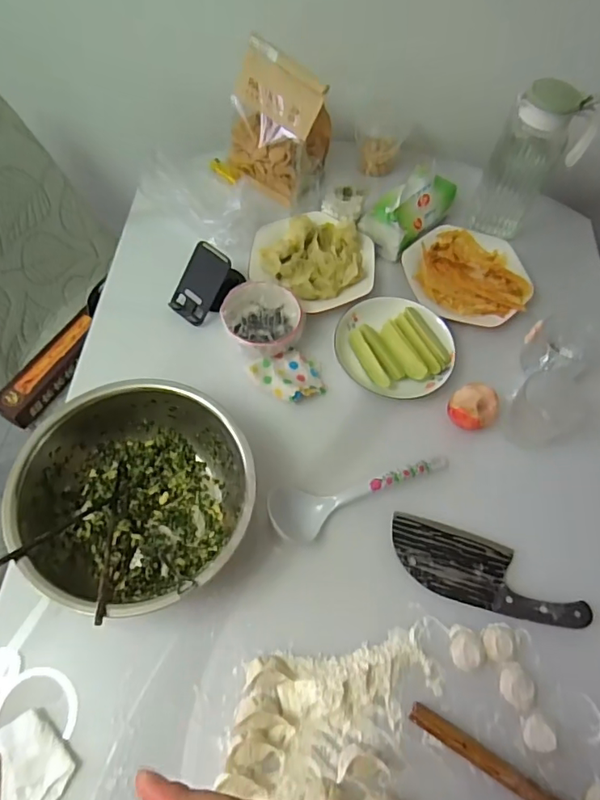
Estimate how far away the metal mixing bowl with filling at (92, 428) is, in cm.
60.6
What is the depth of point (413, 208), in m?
0.845
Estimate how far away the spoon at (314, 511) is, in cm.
66.1
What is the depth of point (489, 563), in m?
0.622
